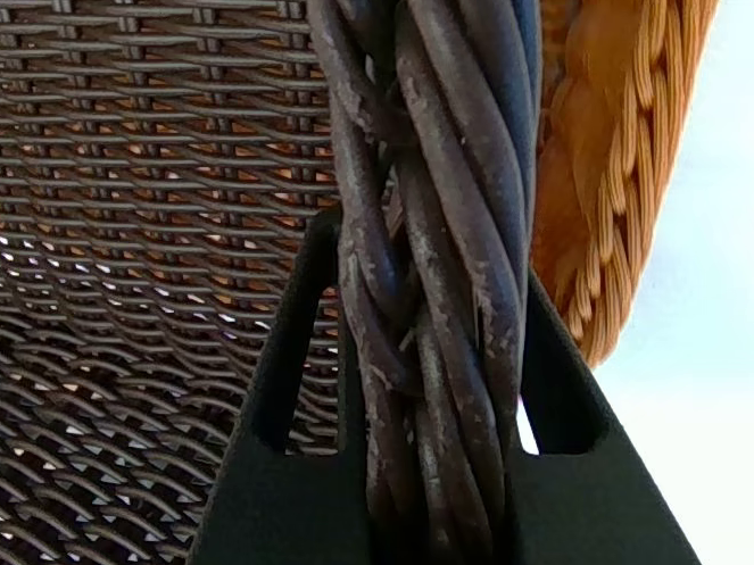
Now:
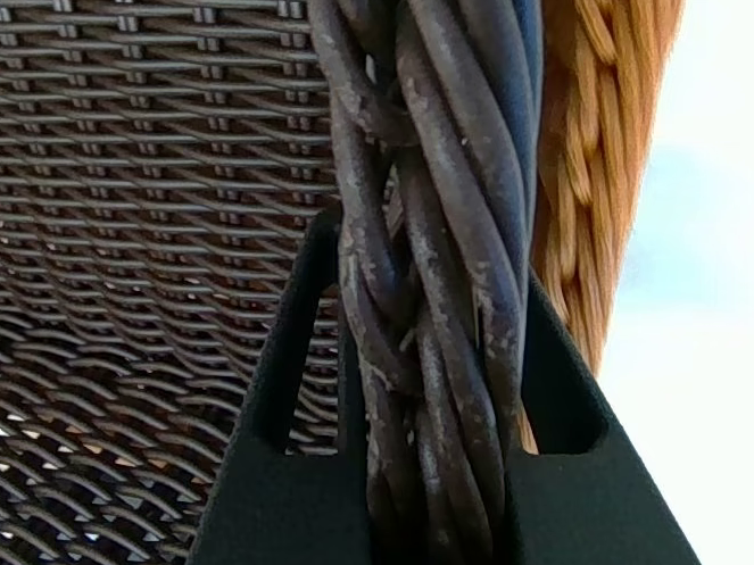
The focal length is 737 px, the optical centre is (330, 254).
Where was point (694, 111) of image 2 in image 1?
[748, 2]
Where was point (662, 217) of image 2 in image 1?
[711, 108]
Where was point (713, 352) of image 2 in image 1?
[751, 242]
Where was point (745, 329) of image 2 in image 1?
out of view
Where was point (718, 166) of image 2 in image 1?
out of view
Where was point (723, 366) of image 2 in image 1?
out of view
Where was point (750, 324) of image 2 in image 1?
out of view
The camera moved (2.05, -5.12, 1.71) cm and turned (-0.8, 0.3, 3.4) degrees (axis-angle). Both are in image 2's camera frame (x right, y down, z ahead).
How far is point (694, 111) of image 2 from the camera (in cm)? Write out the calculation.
In image 1: (748, 2)
Lens distortion: small
With the camera's turn undone = (748, 2) rotated by (0.8, -0.3, -3.4) degrees = (729, -33)
Parallax in y = -33 - 111 = -144 px
Pixels from centre = -33 - 254 = -287 px
Depth = (focal length · move down - pixels from centre · move ahead) / parallax = (737 · (-5.12) - (-287) · 1.71) / (-144) = (-3773.44 - (-490.77)) / (-144) = -3282.67 / (-144) = 22.8 cm
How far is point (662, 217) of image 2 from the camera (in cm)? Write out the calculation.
In image 1: (711, 108)
Lens distortion: small
With the camera's turn undone = (711, 108) rotated by (0.8, -0.3, -3.4) degrees = (698, 75)
Parallax in y = 75 - 217 = -142 px
Pixels from centre = 75 - 254 = -179 px
Depth = (focal length · move down - pixels from centre · move ahead) / parallax = (737 · (-5.12) - (-179) · 1.71) / (-142) = (-3773.44 - (-306.09)) / (-142) = -3467.35 / (-142) = 24.4 cm
